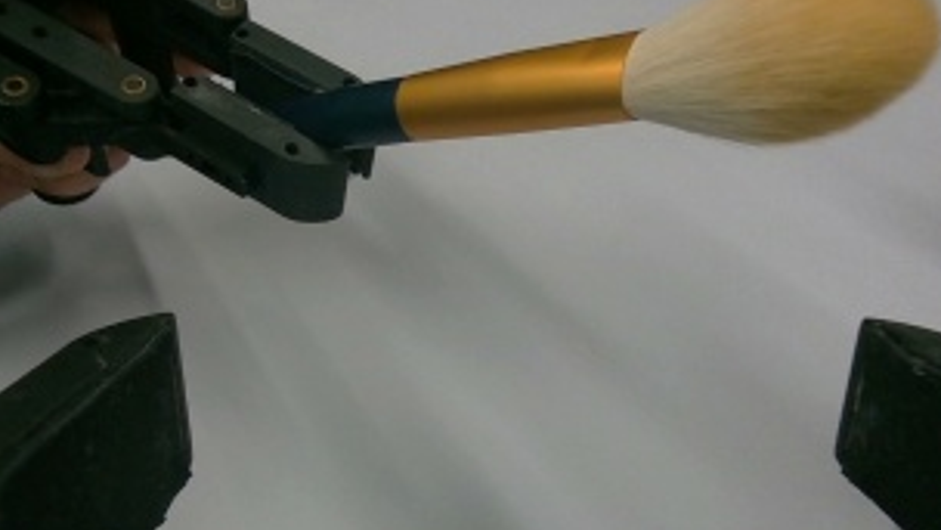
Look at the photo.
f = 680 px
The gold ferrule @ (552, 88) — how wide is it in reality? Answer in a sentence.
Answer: Edge to edge, the gold ferrule @ (552, 88) spans 1.3cm.
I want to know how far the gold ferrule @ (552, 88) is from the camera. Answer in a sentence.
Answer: As far as I can tell, the gold ferrule @ (552, 88) is 10.6cm from the camera.
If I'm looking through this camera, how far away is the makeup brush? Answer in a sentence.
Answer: The makeup brush is at a depth of 8.1cm.
